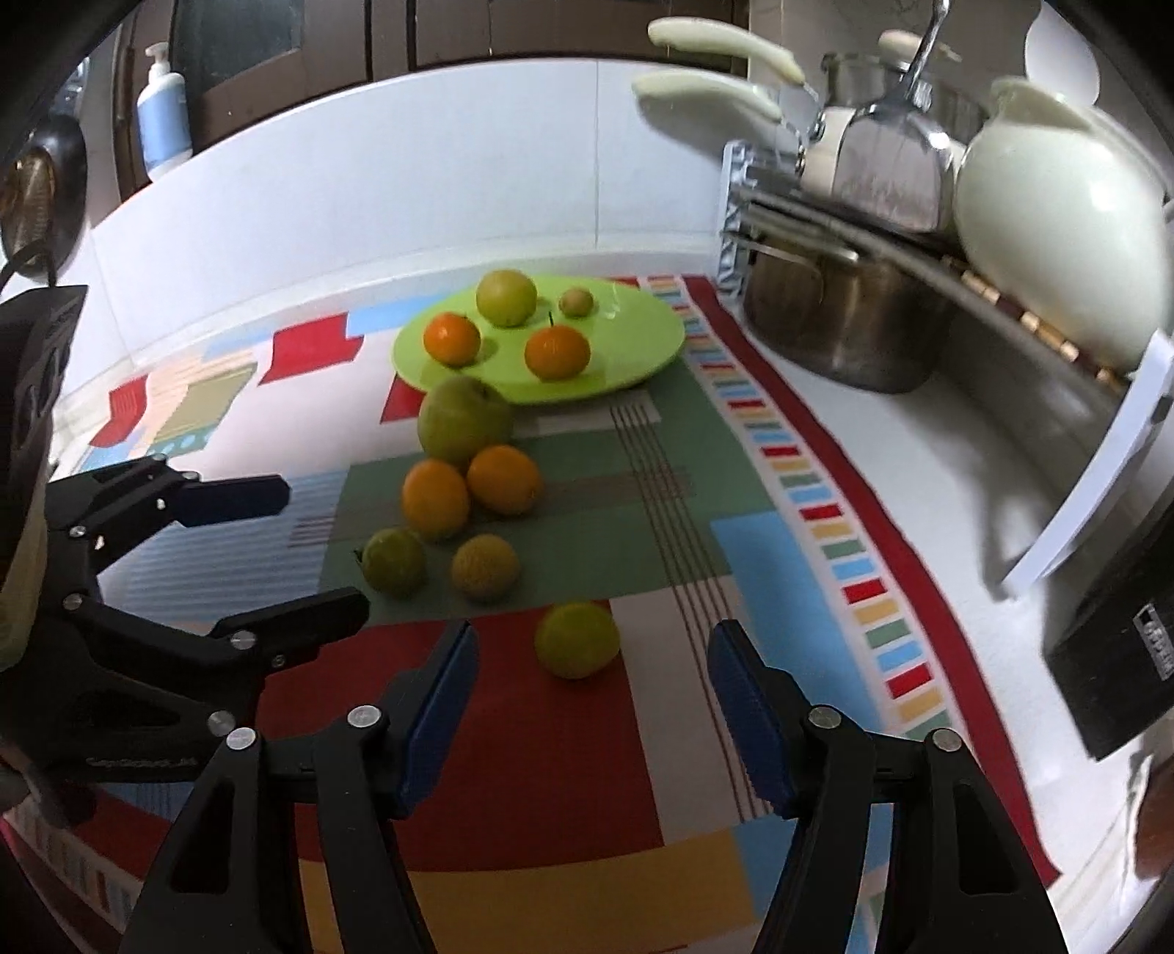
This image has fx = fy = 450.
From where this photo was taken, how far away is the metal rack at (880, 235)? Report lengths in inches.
About 8.0 in.

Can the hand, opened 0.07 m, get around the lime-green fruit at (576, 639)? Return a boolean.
true

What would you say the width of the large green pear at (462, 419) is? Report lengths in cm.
Something like 4.7 cm.

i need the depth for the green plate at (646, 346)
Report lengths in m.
Approximately 0.306 m.

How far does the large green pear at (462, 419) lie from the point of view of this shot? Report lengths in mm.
Maybe 206 mm.

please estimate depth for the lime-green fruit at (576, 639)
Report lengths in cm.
Roughly 14.6 cm.

